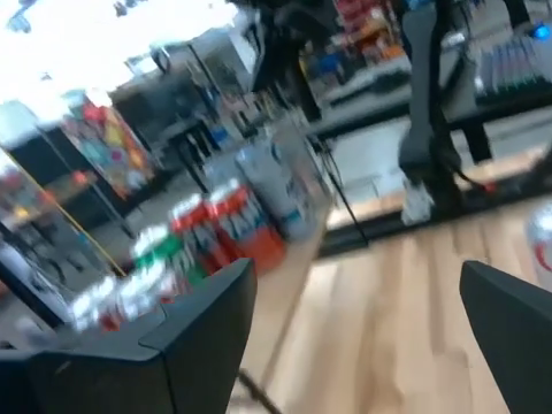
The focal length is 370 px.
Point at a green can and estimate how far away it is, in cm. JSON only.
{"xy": [159, 246], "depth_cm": 43.9}
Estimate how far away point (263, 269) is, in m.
0.508
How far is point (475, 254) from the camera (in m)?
0.574
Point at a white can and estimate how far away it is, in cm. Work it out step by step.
Position in the image: (282, 194)
Edges: (252, 146), (307, 235)
Size in pixels = √((307 − 252)² + (235 − 146)²) = 105 px
Real size ≈ 15.1 cm
Distance from the camera = focal length × real size ÷ size in pixels = 370 × 15.1 ÷ 105 = 53.2 cm
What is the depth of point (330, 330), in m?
0.581
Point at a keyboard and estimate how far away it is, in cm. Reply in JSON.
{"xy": [510, 75], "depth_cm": 89.2}
